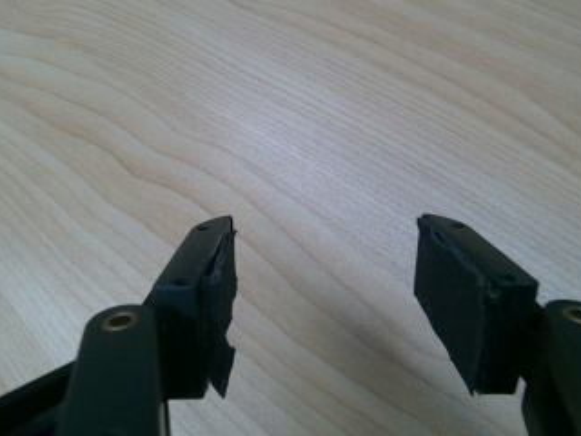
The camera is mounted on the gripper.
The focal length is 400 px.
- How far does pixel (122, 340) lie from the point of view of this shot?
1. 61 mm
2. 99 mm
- 1
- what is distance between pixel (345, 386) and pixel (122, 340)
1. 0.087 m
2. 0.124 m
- 1
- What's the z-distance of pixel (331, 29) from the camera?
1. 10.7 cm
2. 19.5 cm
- 2
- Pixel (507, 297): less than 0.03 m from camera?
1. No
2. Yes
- 1
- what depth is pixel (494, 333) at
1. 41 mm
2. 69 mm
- 2
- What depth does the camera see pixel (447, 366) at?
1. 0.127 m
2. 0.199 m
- 1
